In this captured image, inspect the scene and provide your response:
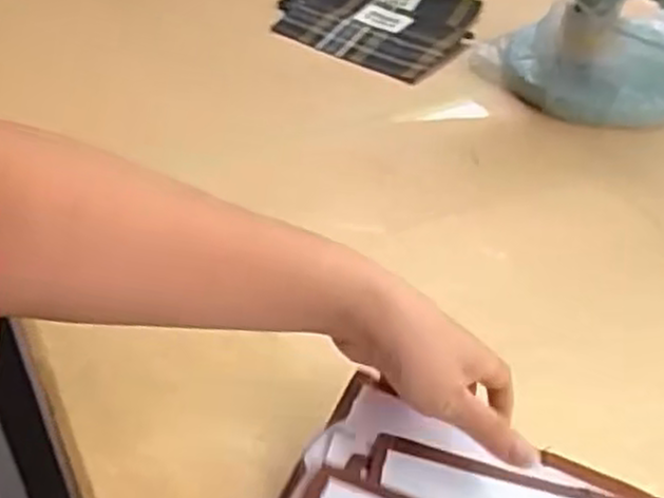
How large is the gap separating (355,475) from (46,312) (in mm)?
183

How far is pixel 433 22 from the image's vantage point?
93.4 cm

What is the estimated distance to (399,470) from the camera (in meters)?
0.436

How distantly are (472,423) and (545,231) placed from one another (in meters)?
0.269

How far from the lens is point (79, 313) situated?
1.182ft

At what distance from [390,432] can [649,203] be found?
1.076ft

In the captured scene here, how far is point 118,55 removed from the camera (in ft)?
3.423

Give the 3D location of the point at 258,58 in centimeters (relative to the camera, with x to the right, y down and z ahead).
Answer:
(-8.8, -22.7, 93.5)

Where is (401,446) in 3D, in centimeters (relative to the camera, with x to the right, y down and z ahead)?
(3.8, 10.9, 44.8)

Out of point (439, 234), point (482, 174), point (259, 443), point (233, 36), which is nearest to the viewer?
point (259, 443)

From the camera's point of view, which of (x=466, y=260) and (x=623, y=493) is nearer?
(x=623, y=493)

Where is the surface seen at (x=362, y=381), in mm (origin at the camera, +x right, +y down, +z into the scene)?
(18, 78, 480)

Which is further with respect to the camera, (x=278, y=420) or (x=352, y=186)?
(x=352, y=186)

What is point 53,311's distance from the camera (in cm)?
35.7

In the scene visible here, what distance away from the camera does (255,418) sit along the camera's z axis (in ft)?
1.589

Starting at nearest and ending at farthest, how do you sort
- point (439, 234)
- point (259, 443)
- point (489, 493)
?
point (489, 493) → point (259, 443) → point (439, 234)

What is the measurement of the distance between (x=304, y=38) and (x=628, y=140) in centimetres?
39.1

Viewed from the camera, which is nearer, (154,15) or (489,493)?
(489,493)

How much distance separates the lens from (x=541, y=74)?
0.801 metres

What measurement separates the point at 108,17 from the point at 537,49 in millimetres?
595

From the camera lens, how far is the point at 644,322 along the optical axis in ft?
1.832

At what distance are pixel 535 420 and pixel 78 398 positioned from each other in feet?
0.944

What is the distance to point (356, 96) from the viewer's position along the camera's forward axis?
0.819 meters
